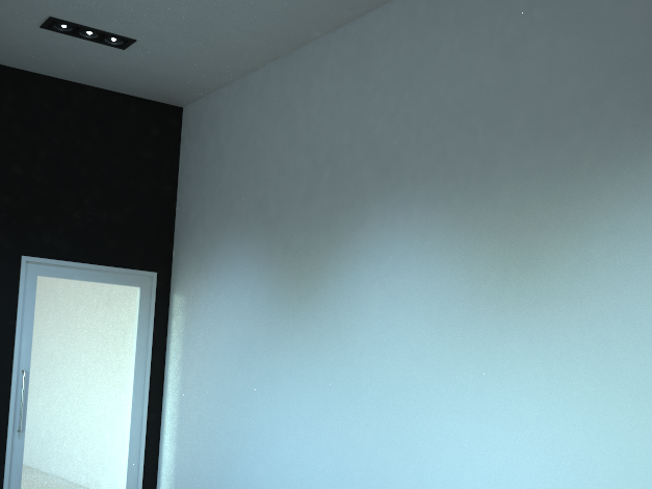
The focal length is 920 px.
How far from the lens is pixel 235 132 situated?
303 inches

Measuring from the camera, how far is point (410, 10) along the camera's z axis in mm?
5873

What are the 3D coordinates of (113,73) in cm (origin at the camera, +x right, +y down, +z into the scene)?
(-176, -141, 783)

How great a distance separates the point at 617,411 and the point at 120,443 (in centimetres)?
512

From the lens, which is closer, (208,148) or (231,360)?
(231,360)

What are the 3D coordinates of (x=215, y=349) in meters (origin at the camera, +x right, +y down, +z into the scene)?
(-0.90, 0.86, 7.51)

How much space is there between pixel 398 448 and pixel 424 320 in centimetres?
78

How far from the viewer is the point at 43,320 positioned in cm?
777

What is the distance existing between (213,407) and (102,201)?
2117 millimetres

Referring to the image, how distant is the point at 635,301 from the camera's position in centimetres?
411

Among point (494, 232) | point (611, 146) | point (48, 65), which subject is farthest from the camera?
point (48, 65)

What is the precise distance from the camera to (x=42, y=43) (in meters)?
7.23

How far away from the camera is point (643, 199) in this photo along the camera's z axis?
4.17m

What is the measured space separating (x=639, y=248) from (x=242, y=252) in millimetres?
3792

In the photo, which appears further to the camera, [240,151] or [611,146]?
[240,151]

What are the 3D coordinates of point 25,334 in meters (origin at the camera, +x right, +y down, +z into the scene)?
(-2.50, 0.75, 7.65)

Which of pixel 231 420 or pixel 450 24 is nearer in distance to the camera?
pixel 450 24

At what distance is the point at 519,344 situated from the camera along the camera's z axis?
4670 mm

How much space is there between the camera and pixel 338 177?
6.31m

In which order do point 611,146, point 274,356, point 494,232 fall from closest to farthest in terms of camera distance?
point 611,146, point 494,232, point 274,356

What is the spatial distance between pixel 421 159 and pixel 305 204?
4.26 feet

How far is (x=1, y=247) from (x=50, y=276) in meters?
0.46

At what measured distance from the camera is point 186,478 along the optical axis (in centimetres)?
766
